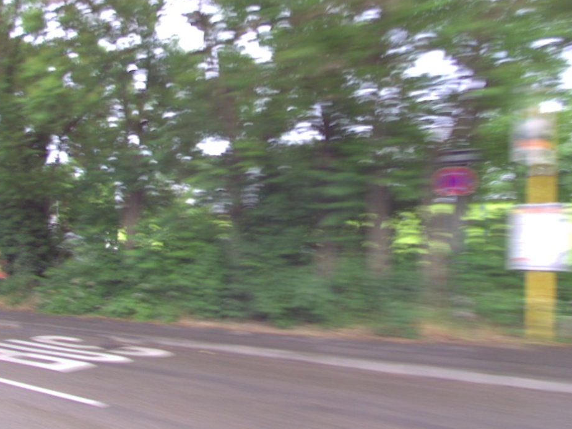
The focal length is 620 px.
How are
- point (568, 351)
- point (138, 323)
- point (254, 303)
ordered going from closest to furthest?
point (568, 351)
point (254, 303)
point (138, 323)

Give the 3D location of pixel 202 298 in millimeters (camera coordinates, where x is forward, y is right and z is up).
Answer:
(12139, -1662, -1621)

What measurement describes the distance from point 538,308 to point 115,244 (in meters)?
10.3

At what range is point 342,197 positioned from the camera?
34.8ft

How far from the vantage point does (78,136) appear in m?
18.4

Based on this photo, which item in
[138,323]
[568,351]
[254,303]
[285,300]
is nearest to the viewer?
[568,351]

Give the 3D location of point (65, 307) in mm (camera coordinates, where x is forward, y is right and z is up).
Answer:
(14589, -5383, -2207)

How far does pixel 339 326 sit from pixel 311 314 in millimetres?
770

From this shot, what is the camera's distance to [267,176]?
10878 mm

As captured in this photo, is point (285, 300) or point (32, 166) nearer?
point (285, 300)

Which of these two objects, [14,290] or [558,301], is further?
[14,290]

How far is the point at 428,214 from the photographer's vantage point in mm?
10623

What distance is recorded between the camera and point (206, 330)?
11.1m

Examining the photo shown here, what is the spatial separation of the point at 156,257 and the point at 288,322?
3607mm

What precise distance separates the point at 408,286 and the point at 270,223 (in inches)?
109

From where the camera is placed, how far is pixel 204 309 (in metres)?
11.9

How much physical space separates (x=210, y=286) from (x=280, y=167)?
258cm

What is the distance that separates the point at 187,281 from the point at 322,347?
12.1ft

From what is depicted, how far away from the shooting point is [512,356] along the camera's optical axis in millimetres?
7984

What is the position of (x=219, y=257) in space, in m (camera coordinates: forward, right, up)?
(12.04, -1.31, -0.81)

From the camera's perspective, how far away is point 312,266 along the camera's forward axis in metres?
10.9

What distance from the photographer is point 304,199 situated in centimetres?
1132

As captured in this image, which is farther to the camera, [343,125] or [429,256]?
[343,125]
